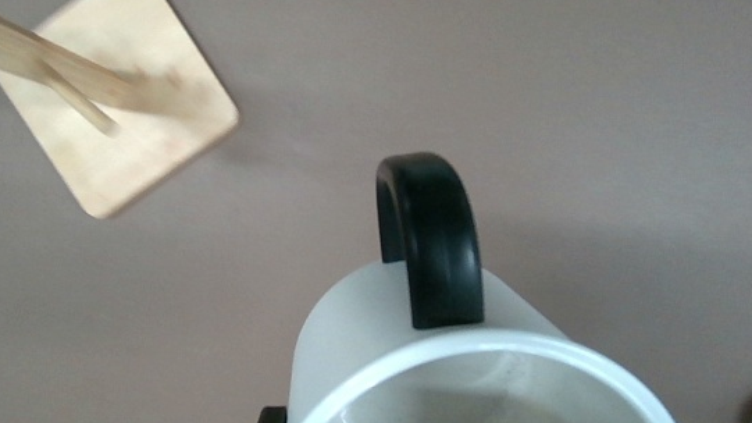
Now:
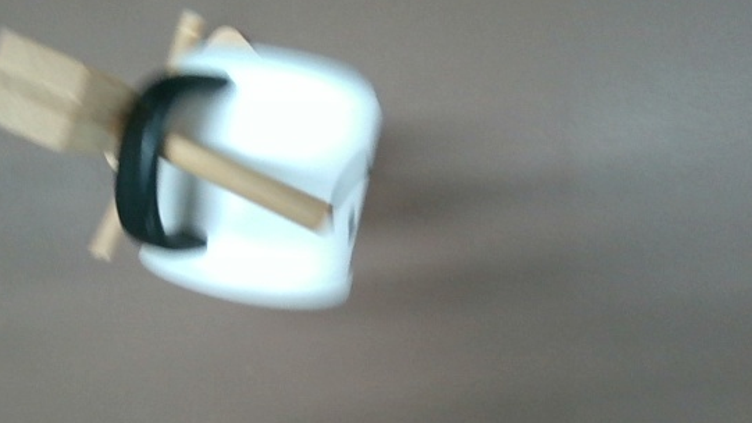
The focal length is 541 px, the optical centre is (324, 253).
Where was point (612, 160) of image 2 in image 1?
[516, 169]
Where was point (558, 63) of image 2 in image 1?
[473, 54]
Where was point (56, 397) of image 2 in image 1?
out of view
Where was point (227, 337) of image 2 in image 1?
[86, 280]
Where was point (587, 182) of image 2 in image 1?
[485, 189]
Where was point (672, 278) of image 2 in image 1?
[563, 310]
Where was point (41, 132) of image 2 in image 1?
moved
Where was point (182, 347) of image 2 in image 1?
[41, 281]
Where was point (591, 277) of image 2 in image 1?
hidden
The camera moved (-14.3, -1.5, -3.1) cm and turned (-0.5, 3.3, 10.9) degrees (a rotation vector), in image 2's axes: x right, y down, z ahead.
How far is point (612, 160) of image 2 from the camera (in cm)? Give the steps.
Same point in image 1: (516, 169)
Lens distortion: small
Corrected for the turn = (516, 169) rotated by (0.5, -3.3, -10.9) degrees = (463, 134)
Shift in x = 463 - 612 = -149 px
Pixels from centre = 463 - 324 = 139 px
Depth = (focal length * move right - pixels from centre * move ahead) / shift = (541 * (-14.3) - 139 * (-3.1)) / (-149) = (-7736.3 - (-430.9)) / (-149) = -7305.4 / (-149) = 49.0 cm
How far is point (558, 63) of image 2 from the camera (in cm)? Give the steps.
Same point in image 1: (473, 54)
Lens distortion: small
Corrected for the turn = (473, 54) rotated by (0.5, -3.3, -10.9) degrees = (400, 30)
Shift in x = 400 - 558 = -158 px
Pixels from centre = 400 - 324 = 76 px
Depth = (focal length * move right - pixels from centre * move ahead) / shift = (541 * (-14.3) - 76 * (-3.1)) / (-158) = (-7736.3 - (-235.6)) / (-158) = -7500.7 / (-158) = 47.5 cm
